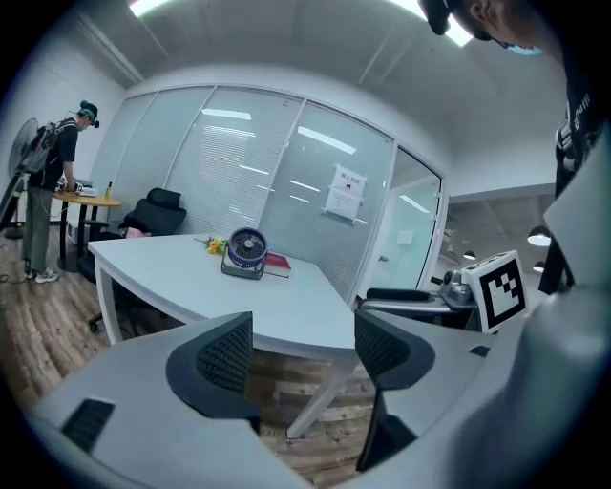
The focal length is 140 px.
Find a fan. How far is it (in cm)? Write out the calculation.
Pixel: (244, 255)
Edges: (225, 248), (265, 257)
Span in pixels = √((265 − 225)² + (257 − 248)²) = 41 px
True span ≈ 15.3 cm
Distance = focal length × true span / span in pixels = 140 × 15.3 / 41 = 52.2 cm
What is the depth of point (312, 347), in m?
0.30
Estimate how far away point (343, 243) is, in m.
1.38
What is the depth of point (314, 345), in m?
0.30
